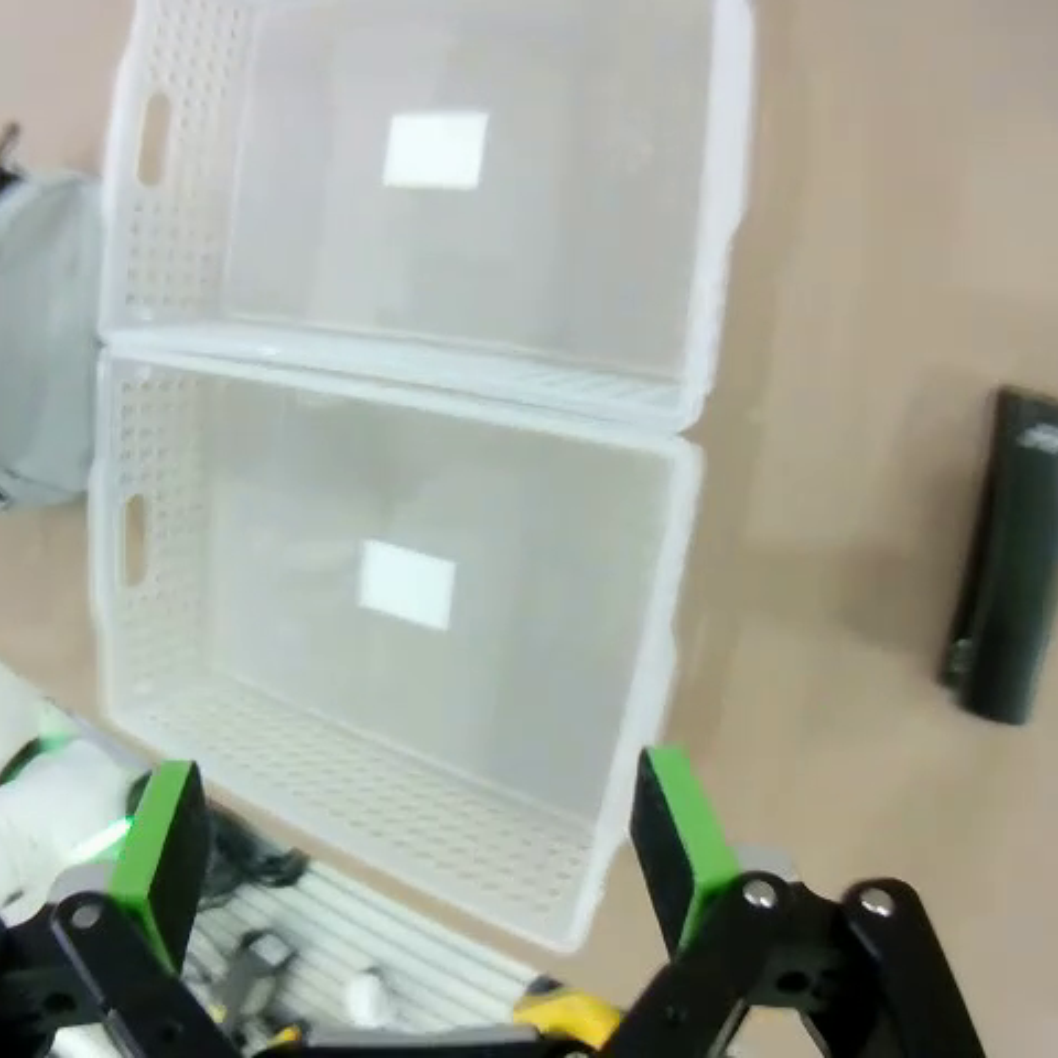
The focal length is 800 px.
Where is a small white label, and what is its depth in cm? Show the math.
Location: (404, 583)
Opposite edges: (397, 616), (415, 552)
Span in the image = sqrt((415 - 397)**2 + (616 - 552)**2) = 66 px
Physical span ~ 3.4 cm
Depth = focal length * physical span / span in the image = 800 * 3.4 / 66 = 41.2 cm
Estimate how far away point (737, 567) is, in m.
0.306
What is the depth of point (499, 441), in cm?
35.0
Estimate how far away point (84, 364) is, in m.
0.482
